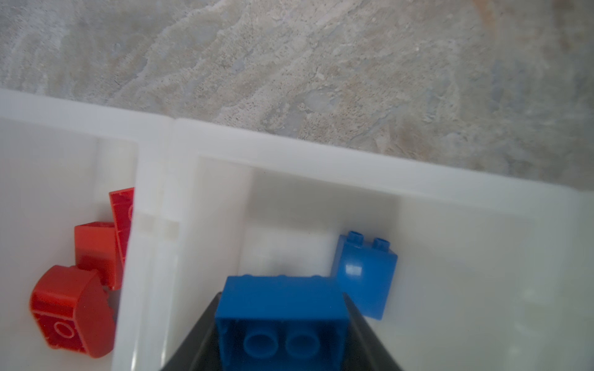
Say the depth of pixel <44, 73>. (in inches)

6.4

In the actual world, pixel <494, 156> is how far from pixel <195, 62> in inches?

8.1

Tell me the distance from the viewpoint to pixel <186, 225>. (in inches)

2.7

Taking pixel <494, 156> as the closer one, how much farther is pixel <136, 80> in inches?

1.0

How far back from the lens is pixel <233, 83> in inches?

5.7

